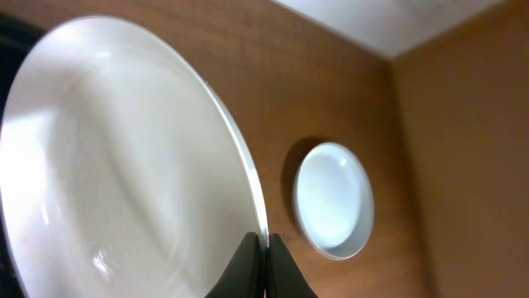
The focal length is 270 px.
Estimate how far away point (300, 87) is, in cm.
49.3
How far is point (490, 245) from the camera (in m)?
0.527
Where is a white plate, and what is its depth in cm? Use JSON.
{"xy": [333, 195], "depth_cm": 46.1}
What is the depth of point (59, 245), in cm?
14.8
